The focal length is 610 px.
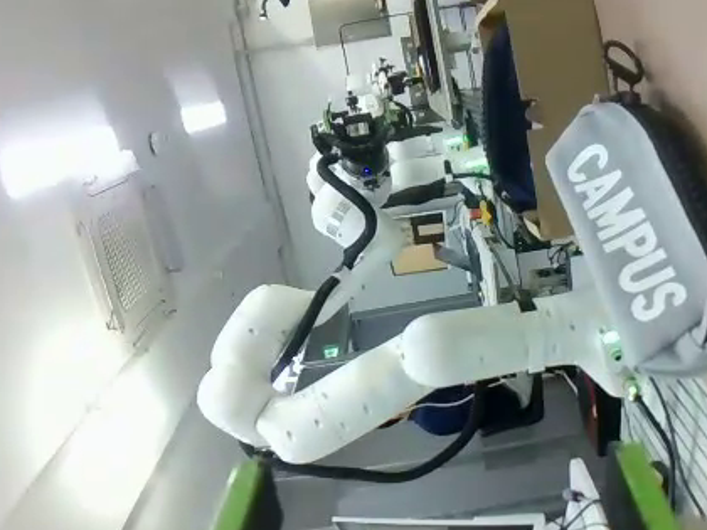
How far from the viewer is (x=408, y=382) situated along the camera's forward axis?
0.886 meters

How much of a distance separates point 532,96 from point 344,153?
52.7 centimetres

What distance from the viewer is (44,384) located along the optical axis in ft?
7.368

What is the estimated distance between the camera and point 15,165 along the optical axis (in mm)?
2306

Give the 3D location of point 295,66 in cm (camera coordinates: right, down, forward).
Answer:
(-63.2, -209.0, 612.6)

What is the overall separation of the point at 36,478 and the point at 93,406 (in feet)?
1.798

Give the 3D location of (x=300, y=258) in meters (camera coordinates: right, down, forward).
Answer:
(-0.570, -0.075, 6.457)

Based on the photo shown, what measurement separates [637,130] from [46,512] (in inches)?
95.42

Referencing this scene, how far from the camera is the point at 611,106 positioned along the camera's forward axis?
393 mm

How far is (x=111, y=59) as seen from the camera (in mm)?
3276

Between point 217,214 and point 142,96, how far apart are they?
1.253 m

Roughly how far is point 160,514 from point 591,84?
3160mm

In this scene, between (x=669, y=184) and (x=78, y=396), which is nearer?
(x=669, y=184)

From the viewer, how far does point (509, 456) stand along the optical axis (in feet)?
13.777

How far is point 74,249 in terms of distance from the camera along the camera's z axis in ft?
8.731

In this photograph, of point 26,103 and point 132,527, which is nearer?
point 26,103

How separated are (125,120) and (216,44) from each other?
2.230 m

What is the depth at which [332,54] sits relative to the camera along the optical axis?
6.071 metres

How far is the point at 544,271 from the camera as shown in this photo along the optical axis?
263.0 cm

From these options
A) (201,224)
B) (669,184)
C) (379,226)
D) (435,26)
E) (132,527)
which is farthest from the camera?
(201,224)

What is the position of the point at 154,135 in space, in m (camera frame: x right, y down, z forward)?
(-1.294, -0.842, 3.714)

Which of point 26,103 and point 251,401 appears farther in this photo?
point 26,103

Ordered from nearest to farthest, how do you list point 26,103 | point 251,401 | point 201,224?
point 251,401
point 26,103
point 201,224
